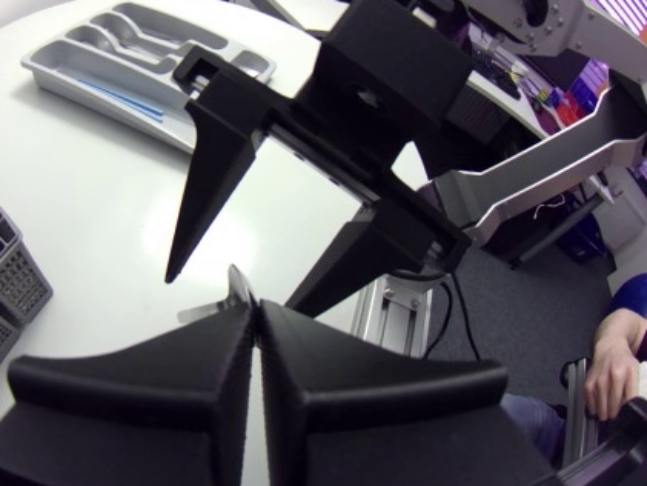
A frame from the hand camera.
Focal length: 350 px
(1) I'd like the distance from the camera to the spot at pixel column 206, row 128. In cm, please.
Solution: 12.9
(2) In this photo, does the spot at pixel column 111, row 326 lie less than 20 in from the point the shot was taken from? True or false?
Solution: true
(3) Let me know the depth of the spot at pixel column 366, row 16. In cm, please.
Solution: 8.7
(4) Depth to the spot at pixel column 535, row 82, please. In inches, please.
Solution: 64.7
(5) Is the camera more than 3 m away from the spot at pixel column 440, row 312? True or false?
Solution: false
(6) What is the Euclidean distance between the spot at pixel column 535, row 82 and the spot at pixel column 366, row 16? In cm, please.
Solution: 219.5
